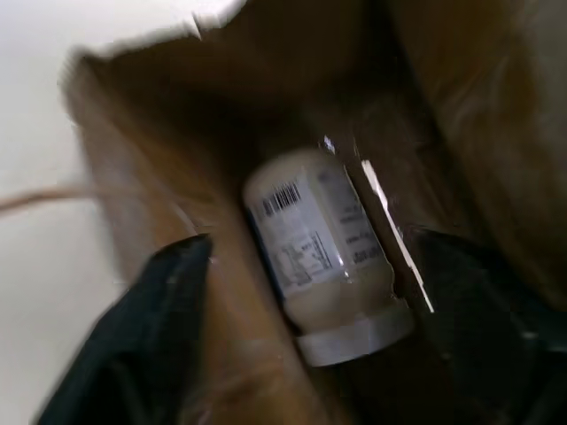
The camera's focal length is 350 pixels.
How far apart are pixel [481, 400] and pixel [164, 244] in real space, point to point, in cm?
roughly 8.1cm
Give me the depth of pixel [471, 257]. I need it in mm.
Maybe 75mm.
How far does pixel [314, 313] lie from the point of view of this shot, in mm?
Approximately 120mm.
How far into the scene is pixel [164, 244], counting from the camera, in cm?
Estimated at 9.3cm.
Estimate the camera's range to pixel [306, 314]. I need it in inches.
Its depth is about 4.8in.
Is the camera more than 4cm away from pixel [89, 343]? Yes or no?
yes
